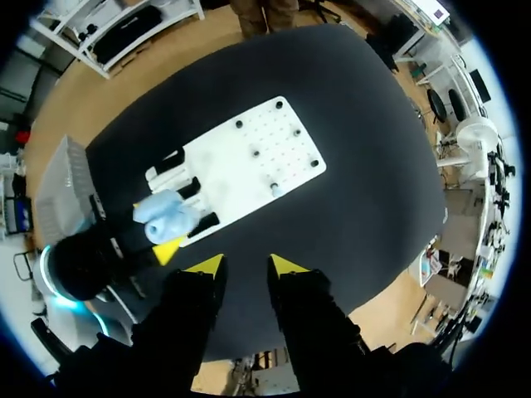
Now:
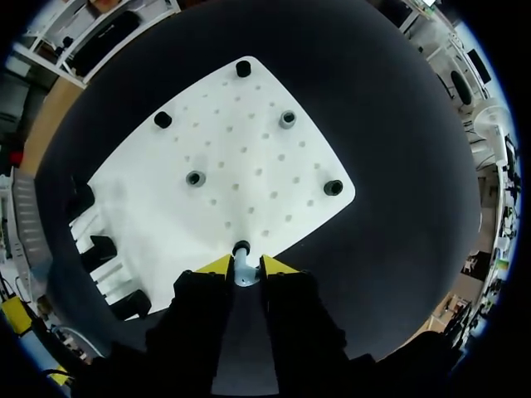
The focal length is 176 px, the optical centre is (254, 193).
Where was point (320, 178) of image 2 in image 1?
[309, 159]
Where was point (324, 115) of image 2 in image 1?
[314, 131]
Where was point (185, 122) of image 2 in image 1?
[249, 127]
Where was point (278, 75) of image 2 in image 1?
[294, 109]
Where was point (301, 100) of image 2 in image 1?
[304, 123]
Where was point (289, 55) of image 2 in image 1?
[301, 96]
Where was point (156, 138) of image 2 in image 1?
[233, 132]
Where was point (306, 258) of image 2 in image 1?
[302, 196]
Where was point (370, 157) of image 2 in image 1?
[336, 153]
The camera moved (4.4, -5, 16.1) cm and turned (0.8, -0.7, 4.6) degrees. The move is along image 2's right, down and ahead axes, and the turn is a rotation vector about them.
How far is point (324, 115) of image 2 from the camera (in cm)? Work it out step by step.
In image 1: (314, 131)
Lens distortion: too large to triangulate
Depth ≈ 13.3 cm
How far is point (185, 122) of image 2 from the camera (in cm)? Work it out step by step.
In image 1: (249, 127)
Lens distortion: too large to triangulate
Depth ≈ 12.9 cm
